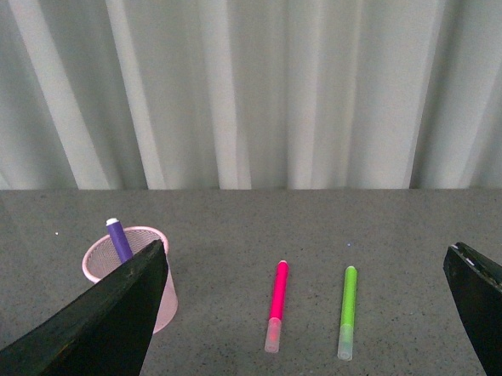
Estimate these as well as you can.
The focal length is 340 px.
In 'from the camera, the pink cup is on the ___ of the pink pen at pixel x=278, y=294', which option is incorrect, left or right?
right
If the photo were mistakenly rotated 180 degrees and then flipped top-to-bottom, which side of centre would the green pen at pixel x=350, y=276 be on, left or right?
left
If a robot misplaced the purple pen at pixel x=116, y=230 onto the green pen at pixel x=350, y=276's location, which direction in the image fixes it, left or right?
left
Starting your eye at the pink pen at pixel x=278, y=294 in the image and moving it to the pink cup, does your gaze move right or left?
left
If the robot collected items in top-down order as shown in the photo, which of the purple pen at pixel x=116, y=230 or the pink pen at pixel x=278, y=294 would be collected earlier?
the purple pen
